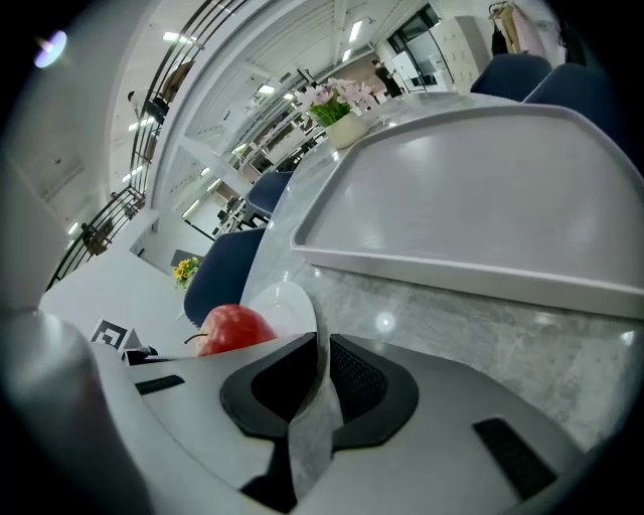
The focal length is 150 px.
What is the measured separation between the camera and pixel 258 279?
26.8 centimetres

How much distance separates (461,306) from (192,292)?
471 millimetres

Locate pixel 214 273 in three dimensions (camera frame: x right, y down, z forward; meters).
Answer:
(-0.293, 0.030, 0.362)

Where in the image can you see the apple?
(229, 330)

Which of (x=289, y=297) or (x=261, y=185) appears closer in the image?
(x=289, y=297)

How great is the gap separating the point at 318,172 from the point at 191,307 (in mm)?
482

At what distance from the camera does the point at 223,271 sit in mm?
379

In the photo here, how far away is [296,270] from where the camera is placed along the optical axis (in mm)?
204

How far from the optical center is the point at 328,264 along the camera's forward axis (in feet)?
0.508

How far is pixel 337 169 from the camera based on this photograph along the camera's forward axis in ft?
0.734

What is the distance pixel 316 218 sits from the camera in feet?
0.659

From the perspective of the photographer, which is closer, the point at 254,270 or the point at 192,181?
the point at 254,270

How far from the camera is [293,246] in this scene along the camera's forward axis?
0.560 feet

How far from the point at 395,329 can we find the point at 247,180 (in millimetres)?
3224

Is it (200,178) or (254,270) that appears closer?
(254,270)

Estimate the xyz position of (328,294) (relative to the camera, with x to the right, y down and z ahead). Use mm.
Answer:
(5, 31, 147)

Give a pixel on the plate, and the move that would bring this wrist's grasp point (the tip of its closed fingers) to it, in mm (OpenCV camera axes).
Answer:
[286,308], offset (-31, -5, 45)

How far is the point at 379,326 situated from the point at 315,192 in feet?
0.988

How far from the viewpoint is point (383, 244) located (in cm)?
12.3
